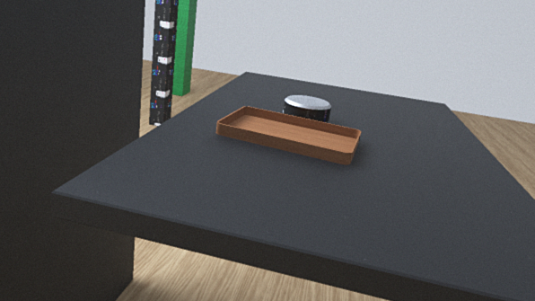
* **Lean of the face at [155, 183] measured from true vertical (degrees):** 90 degrees
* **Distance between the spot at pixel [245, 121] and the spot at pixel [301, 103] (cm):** 11 centimetres
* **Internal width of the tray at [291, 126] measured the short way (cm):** 12 centimetres
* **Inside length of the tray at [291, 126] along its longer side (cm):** 20 centimetres
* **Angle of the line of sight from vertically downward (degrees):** 70 degrees
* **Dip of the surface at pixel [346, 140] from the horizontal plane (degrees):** 2 degrees
